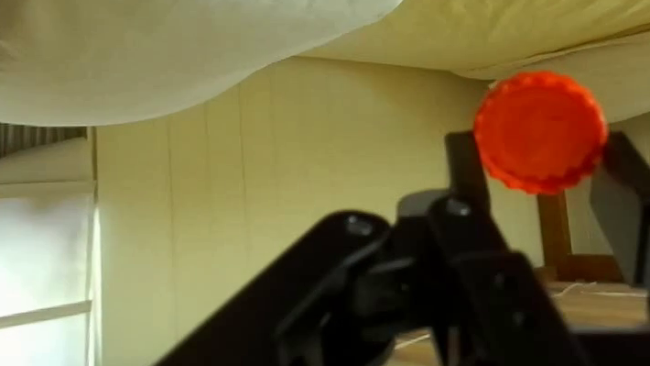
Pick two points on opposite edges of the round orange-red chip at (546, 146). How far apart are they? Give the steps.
Physical span ≈ 2.9 cm
Edge pixels: (512, 77), (567, 187)
Span in pixels = √((567 − 512)² + (187 − 77)²) = 123 px
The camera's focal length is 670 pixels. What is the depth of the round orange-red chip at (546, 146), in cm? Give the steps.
Distance from the camera = focal length × physical span ÷ span in pixels = 670 × 2.9 ÷ 123 = 15.8 cm
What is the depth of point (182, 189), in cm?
139.5
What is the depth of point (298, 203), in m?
1.56
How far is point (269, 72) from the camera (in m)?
1.55
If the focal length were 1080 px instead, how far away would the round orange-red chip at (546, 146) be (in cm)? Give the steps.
Distance from the camera = focal length × physical span ÷ span in pixels = 1080 × 2.9 ÷ 123 = 25.5 cm
